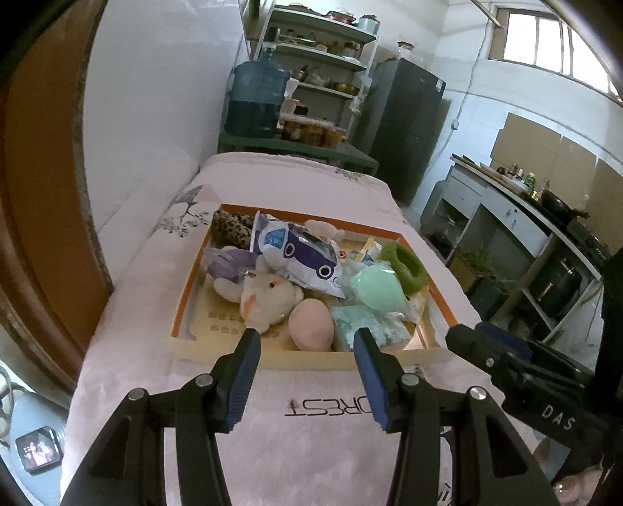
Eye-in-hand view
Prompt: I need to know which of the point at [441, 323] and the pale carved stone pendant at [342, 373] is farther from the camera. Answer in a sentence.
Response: I can't see the pale carved stone pendant here.

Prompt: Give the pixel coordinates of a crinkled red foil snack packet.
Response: There isn't a crinkled red foil snack packet in this view.

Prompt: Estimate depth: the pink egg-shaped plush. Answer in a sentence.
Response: The estimated depth of the pink egg-shaped plush from the camera is 199 mm.

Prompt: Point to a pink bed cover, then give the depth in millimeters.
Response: [296, 448], 144 mm

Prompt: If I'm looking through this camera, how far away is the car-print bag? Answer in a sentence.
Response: Judging by eye, the car-print bag is 228 mm from the camera.

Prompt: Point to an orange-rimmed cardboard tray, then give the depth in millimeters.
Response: [177, 311], 172 mm

